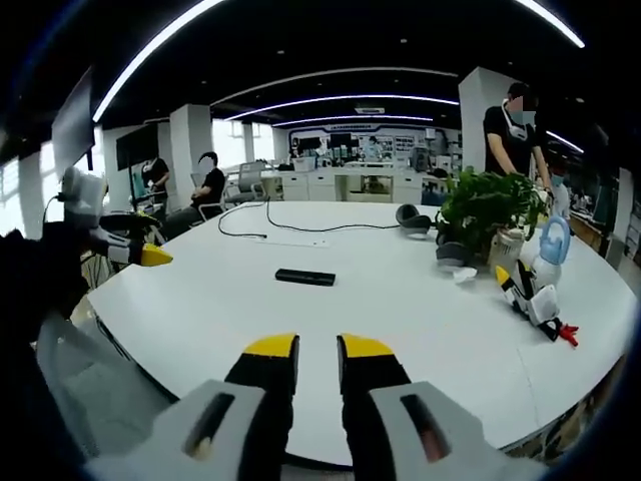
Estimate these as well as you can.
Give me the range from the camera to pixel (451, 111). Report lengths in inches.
Roughly 136.9 inches.

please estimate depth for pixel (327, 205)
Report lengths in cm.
Close to 116.8 centimeters.

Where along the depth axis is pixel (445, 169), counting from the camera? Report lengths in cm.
251.5 centimeters or so.

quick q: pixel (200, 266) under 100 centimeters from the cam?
yes

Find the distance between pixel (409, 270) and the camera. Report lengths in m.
Maybe 0.536 meters.

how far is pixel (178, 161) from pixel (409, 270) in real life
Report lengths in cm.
They're about 431.6 centimeters apart.

